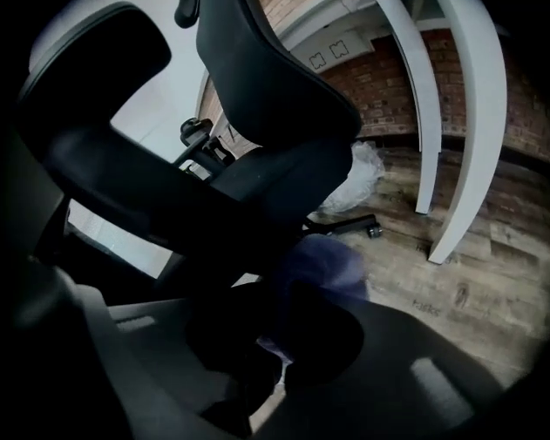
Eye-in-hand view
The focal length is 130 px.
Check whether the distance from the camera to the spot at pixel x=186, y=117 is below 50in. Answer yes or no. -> No.
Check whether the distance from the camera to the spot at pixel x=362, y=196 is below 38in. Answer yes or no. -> Yes.
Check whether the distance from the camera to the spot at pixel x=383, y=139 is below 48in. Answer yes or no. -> Yes.
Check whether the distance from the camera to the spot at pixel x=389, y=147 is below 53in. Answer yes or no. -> Yes.
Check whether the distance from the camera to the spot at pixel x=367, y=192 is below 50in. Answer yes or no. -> Yes.
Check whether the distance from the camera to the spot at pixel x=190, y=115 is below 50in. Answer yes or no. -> No.
